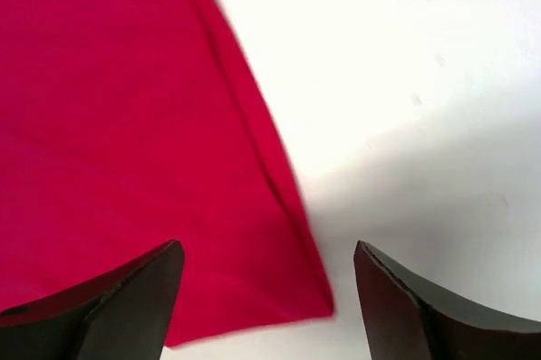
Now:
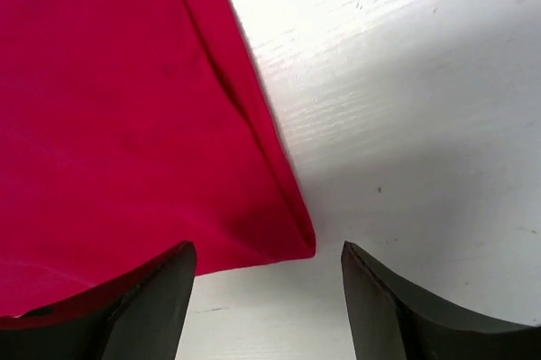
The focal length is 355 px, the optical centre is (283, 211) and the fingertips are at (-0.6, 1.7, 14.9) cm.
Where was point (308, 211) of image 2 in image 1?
[326, 270]
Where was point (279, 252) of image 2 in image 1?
[301, 310]
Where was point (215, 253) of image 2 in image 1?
[247, 312]
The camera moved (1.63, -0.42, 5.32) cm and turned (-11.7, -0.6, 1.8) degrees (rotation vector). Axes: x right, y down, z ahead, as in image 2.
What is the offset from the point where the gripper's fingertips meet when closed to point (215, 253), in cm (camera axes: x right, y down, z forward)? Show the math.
In image 1: (247, 312)
Lens distortion: small
Corrected for the turn = (247, 312) rotated by (11.7, 0.6, -1.8) degrees = (254, 238)
Shift in x = 254 - 215 = 39 px
Pixels from centre = 254 - 283 = -29 px
Depth = (focal length * move right - pixels from centre * move ahead) / shift = (355 * 1.63 - (-29) * 5.32) / 39 = (578.65 - (-154.28)) / 39 = 732.93 / 39 = 18.8 cm
Right of the camera = (x - centre x) * depth / focal length = (215 - 283) * 18.8 / 355 = -3.6 cm
Down from the camera = (y - centre y) * depth / focal length = (253 - 211) * 18.8 / 355 = 2.2 cm
Offset = (right, down, depth) - fingertips = (-3.6, 2.2, 18.8) - (-0.6, 1.7, 14.9) = (-3.0, 0.5, 3.9) cm
Would closing now pinch that exact spot? no
